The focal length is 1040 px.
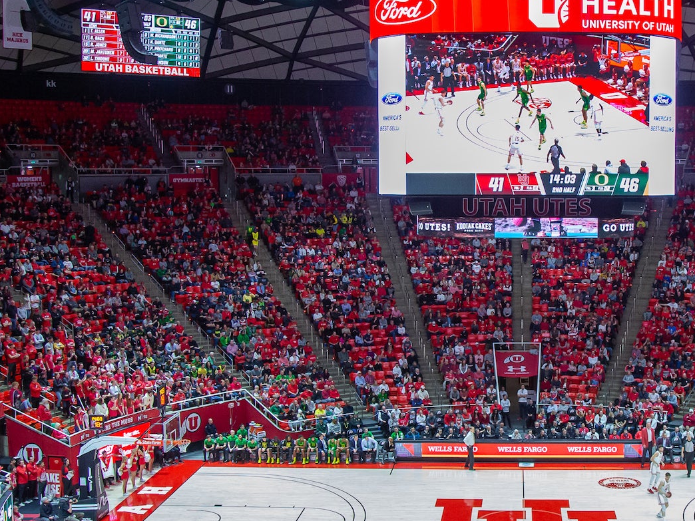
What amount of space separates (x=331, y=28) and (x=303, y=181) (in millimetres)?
6889

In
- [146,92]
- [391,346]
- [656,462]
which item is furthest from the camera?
[146,92]

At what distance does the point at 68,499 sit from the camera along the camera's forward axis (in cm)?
2739

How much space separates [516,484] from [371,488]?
4175mm

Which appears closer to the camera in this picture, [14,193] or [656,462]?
[656,462]

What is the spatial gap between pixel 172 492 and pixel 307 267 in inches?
591

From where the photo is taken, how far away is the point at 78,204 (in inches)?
1769

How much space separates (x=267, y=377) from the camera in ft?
120

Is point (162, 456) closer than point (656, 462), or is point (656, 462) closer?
point (656, 462)

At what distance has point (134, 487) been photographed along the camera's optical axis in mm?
29369

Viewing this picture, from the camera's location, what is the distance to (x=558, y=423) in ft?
108

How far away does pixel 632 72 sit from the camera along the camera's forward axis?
28.0 meters

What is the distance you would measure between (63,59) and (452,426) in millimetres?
25771

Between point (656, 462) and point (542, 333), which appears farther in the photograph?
point (542, 333)

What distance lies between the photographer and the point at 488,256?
4244 centimetres

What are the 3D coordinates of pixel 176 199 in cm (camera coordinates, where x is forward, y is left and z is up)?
(4547, 707, 252)

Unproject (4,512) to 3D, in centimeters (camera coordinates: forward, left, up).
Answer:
(2496, 785, -586)

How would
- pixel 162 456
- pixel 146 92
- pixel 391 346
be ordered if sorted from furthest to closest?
pixel 146 92 → pixel 391 346 → pixel 162 456

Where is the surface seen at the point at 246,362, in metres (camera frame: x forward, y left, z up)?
(37.25, 3.49, -3.65)

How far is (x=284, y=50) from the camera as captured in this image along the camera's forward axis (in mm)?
48472

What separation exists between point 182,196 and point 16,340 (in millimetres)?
14727

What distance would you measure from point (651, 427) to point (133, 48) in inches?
740

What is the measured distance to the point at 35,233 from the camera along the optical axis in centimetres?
4016
